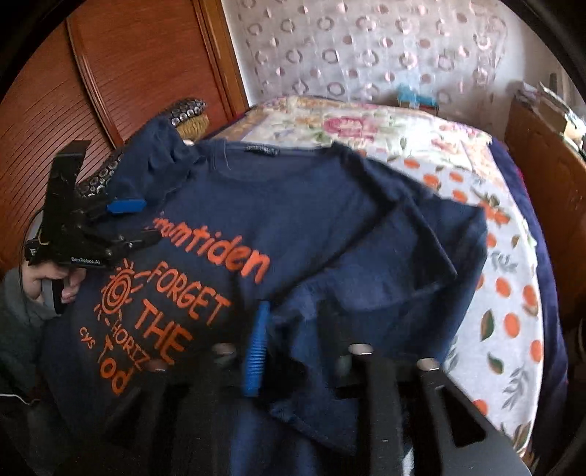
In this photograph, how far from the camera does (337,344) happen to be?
0.257 ft

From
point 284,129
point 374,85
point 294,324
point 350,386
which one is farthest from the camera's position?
point 374,85

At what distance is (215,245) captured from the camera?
0.627 ft

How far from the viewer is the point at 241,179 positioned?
25.0cm

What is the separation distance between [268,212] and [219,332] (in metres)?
0.115

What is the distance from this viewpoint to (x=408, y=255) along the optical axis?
14.8 cm

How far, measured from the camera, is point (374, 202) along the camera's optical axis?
7.53 inches

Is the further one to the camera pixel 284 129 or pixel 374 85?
pixel 374 85

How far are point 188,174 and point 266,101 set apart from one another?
1185 millimetres

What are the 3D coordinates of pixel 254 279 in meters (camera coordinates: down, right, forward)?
(0.021, -0.027, 0.162)

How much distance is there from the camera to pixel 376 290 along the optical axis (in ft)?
0.456

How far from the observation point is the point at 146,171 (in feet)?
0.835

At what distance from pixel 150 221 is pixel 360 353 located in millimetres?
255

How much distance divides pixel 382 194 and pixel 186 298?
0.622ft

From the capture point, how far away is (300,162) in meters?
0.251

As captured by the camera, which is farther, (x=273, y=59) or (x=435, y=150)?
(x=273, y=59)

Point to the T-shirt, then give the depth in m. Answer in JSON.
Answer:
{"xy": [275, 205], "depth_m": 0.212}

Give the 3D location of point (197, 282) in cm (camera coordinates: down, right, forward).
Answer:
(2.5, -7.4, 16.9)

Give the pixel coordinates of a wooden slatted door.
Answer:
[110, 73]
